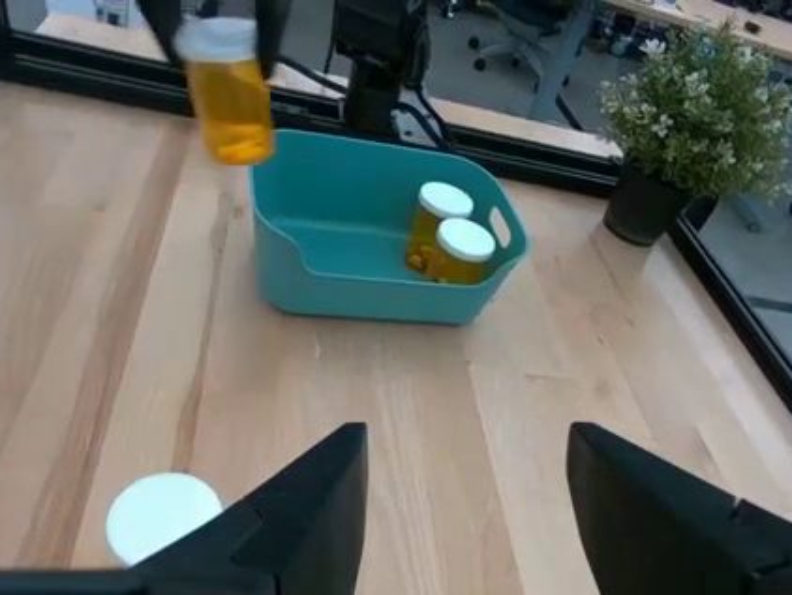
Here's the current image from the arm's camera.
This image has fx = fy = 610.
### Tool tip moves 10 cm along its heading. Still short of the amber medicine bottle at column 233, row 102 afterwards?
Yes.

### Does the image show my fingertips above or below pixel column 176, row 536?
The fingertips appear above pixel column 176, row 536 in the image.

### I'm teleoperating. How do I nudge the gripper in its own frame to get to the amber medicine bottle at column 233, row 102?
The gripper should go 0.104 m to the left, 0.061 m up and 0.248 m forward.

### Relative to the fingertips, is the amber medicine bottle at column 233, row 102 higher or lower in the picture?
The amber medicine bottle at column 233, row 102 is higher in the picture.

